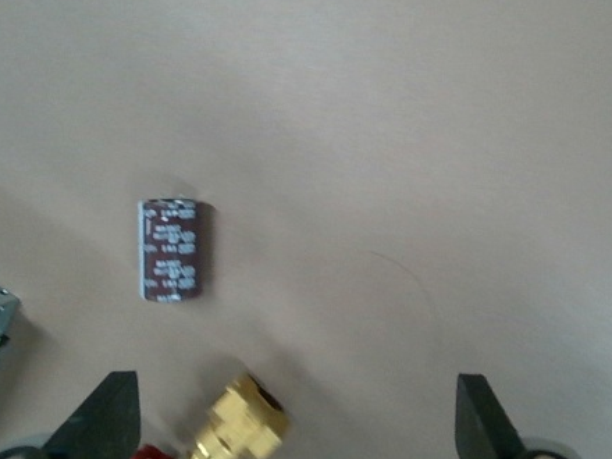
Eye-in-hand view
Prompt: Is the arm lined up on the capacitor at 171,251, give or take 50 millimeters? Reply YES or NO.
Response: NO.

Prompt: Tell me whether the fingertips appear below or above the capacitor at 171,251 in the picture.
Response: Below.

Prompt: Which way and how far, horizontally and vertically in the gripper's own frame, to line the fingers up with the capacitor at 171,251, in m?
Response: Left by 0.064 meters, up by 0.031 meters.

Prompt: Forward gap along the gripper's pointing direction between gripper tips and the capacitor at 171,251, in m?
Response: Approx. 0.088 meters.

